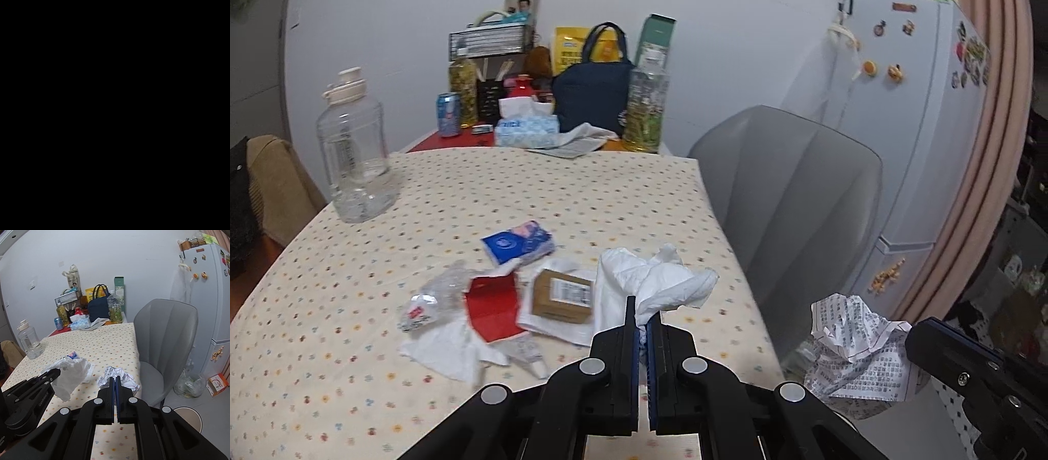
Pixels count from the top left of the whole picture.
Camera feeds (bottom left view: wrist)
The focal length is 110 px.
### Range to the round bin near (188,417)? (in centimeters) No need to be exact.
Approximately 42 centimeters.

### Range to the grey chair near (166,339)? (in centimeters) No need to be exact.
Approximately 62 centimeters.

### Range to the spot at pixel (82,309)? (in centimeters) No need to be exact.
Approximately 102 centimeters.

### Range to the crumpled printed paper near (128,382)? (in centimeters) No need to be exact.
Approximately 14 centimeters.

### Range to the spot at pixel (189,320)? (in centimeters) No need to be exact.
Approximately 42 centimeters.

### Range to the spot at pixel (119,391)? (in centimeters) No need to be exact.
Approximately 9 centimeters.

